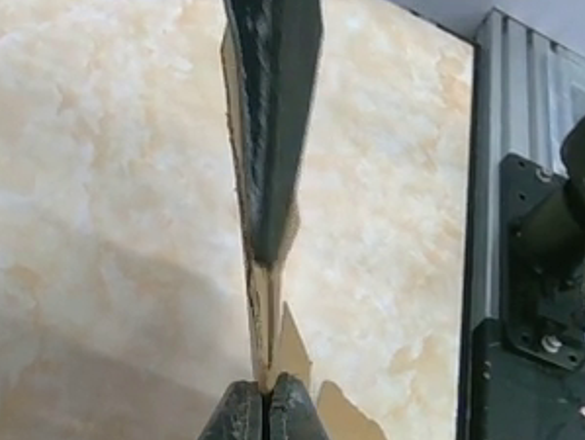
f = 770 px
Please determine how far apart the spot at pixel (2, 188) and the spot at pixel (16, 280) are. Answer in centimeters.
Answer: 6.1 cm
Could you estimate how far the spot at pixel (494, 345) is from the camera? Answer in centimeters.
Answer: 52.6 cm
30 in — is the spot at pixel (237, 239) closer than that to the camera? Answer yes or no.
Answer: yes
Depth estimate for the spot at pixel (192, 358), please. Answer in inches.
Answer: 16.7 in
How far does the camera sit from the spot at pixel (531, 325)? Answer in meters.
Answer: 0.543 m
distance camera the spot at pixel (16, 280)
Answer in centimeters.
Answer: 40.7 cm
